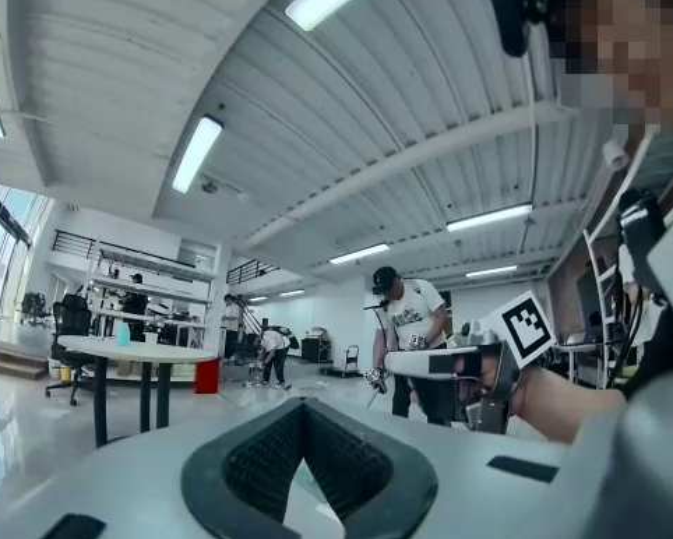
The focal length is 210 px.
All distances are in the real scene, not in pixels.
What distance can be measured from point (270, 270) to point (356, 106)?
4.579 metres

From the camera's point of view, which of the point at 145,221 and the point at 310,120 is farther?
the point at 145,221

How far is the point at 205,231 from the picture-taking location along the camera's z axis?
341.0cm

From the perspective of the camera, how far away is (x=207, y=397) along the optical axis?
7.087ft

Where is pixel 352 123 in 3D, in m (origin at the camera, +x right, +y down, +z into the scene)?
(0.190, -1.385, 1.858)

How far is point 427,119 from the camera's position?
176.7 centimetres

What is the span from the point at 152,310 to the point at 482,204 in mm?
4924

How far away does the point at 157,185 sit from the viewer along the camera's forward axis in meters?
2.049

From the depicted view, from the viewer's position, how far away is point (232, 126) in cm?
174.4

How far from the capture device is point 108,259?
2.074m

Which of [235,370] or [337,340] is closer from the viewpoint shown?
[235,370]

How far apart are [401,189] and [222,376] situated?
420.8 centimetres

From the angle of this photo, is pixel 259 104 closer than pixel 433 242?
Yes

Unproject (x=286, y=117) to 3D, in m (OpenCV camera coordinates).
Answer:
(-0.407, -1.436, 1.758)

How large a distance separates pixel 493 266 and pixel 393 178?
3.563 metres

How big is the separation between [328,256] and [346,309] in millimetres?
1589

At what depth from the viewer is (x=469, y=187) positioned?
2553 millimetres

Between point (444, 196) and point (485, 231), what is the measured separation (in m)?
1.269

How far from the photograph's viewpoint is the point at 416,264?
501.4cm

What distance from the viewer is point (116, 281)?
183.3cm

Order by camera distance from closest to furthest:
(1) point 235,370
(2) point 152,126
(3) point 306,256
(2) point 152,126 → (1) point 235,370 → (3) point 306,256

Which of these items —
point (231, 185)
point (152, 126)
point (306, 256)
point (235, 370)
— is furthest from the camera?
point (306, 256)

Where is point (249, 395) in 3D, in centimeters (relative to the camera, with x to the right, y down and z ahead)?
(-122.1, 182.7, 252.9)
